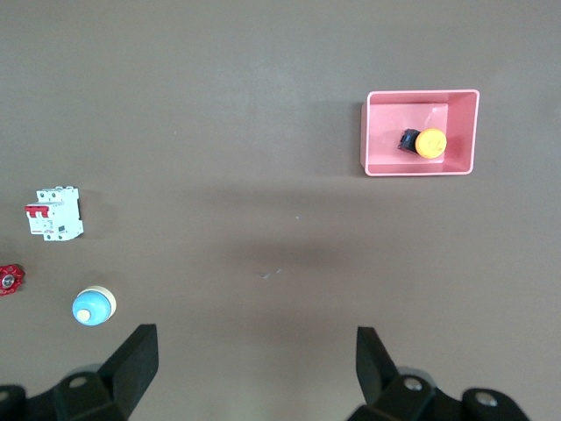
**From the wrist camera, does the pink bin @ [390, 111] show up left or right of the gripper?**
right

**How far are the gripper fingertips from the yellow button? [mm] Digits only.**
370

**up or down, gripper frame, gripper line to the pink bin, how far
[mm] Digits only. Count down as positive.**
-169

**Going 800mm along the direction the fingers point: short of the pink bin still?**
no

